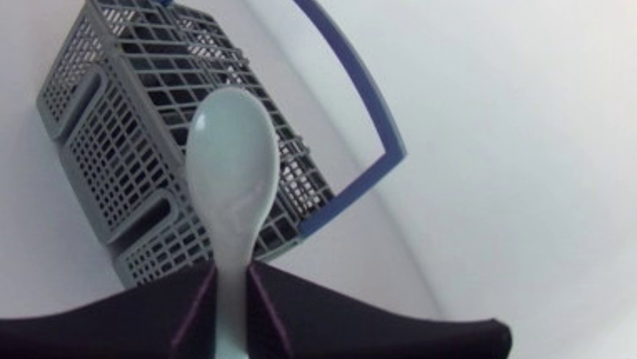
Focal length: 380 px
Pixel [192, 42] has a depth from the camera of 27.7 centimetres.
Along the camera's viewing axis, pixel [497, 137] is 67.4 centimetres out.
The estimated distance from pixel [147, 254] to pixel [82, 194] is 8.1 centimetres.
Between pixel [481, 271] and pixel [64, 136], the distance is 75.5 centimetres.
